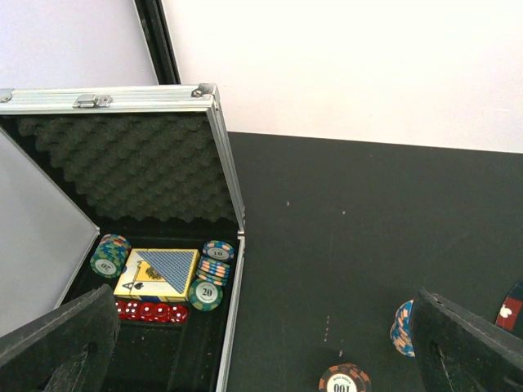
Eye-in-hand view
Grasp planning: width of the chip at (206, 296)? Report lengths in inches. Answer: 1.5 inches
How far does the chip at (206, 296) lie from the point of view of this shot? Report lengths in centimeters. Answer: Roughly 37.1 centimeters.
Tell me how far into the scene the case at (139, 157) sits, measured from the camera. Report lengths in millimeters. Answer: 324 millimeters or so.
